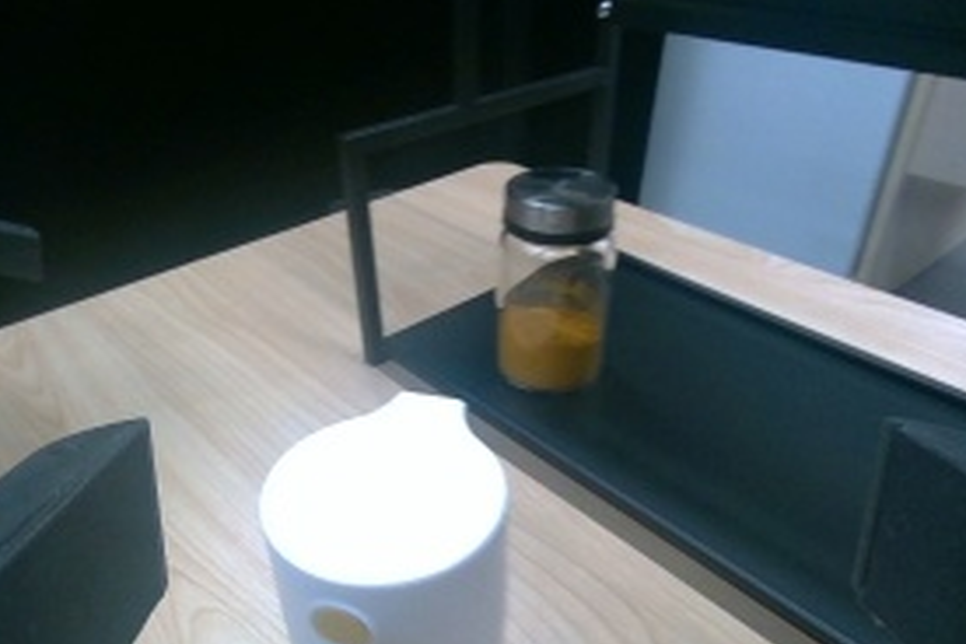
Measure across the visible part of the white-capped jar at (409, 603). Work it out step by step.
Actual size ≈ 6.5 cm
Edge pixels: (281, 603), (505, 603)
Apparent size = 505 − 281 = 224 px
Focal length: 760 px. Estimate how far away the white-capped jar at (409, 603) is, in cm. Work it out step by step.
Depth = focal length × actual size ÷ apparent size = 760 × 6.5 ÷ 224 = 22.1 cm
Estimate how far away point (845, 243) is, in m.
1.683
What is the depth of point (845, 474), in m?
0.384
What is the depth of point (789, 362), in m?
0.468
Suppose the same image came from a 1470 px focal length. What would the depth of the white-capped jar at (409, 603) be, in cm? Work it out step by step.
Depth = focal length × actual size ÷ apparent size = 1470 × 6.5 ÷ 224 = 42.7 cm
